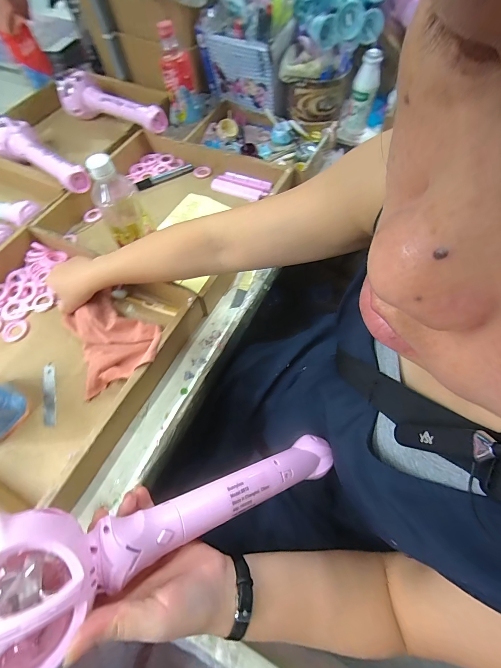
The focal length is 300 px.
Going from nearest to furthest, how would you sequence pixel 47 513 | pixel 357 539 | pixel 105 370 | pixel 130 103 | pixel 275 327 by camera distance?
pixel 47 513, pixel 357 539, pixel 105 370, pixel 130 103, pixel 275 327

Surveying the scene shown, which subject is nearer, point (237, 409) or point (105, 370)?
point (105, 370)

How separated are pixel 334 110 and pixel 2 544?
0.870m

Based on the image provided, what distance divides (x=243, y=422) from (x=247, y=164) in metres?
0.517

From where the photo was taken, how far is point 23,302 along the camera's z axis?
516 mm

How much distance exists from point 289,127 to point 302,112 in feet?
0.126

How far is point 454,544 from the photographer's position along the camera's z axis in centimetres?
18.0

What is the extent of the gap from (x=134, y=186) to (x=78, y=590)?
666 mm

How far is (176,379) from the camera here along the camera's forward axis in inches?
17.71

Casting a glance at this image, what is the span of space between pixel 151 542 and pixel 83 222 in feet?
1.991

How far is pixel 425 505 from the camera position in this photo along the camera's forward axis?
0.660ft

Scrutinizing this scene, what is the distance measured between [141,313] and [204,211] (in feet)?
0.845

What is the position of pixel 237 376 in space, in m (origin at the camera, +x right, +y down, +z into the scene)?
(-0.023, 0.075, 0.536)

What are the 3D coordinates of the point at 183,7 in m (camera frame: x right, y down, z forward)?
(-0.134, -0.653, 0.603)

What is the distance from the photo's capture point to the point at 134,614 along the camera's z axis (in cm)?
20.4

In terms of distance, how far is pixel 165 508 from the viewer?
26.7cm

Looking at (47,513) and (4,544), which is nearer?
(4,544)

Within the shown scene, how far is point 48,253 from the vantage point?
1.807 ft

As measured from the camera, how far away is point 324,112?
2.209 ft

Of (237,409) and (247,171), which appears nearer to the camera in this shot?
(237,409)

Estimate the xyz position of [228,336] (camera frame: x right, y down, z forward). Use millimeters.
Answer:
(-35, 5, 481)

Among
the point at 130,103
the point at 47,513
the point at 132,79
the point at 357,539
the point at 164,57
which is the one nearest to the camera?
the point at 47,513

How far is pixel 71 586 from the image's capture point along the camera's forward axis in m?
0.192
